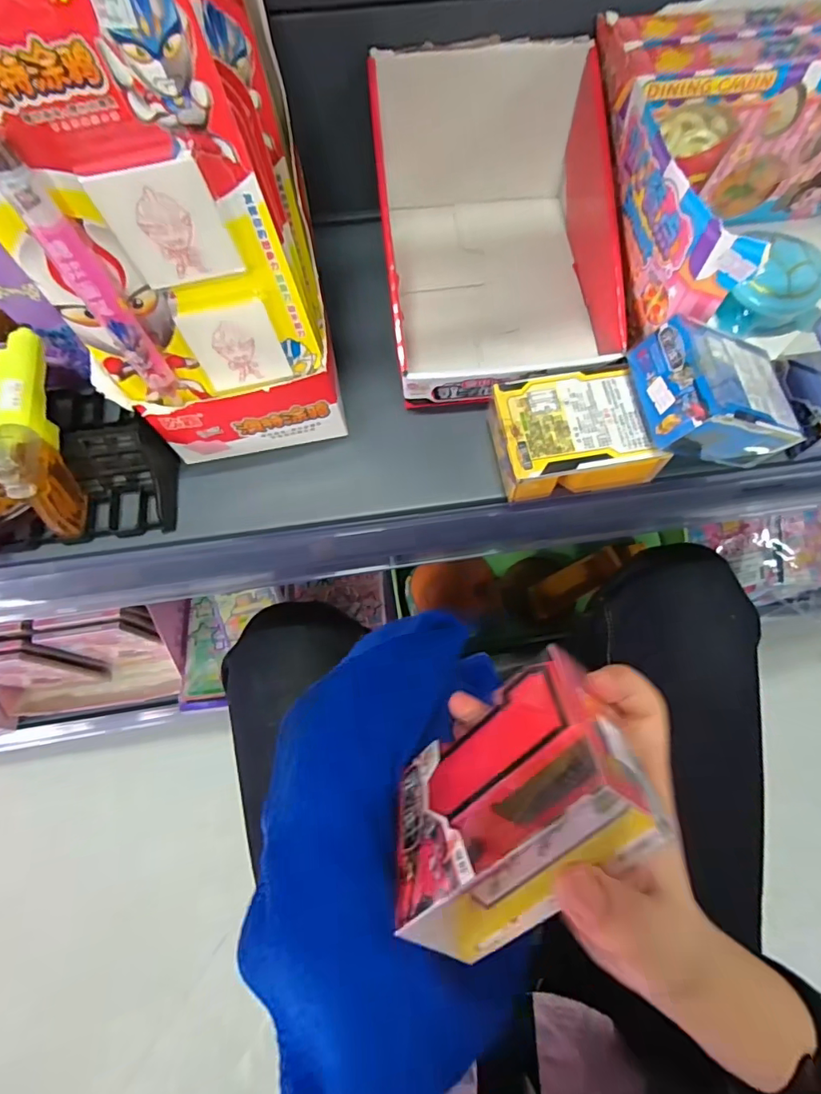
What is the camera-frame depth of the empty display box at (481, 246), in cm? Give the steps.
Opposite edges: (448, 46), (483, 403)
Real size across the line of sight ≈ 26.1 cm
Size in the image = √((483 - 448)² + (403 - 46)²) = 359 px
Focal length ≈ 510 px
Distance from the camera = focal length × real size / size in the image = 510 × 26.1 / 359 = 37.1 cm
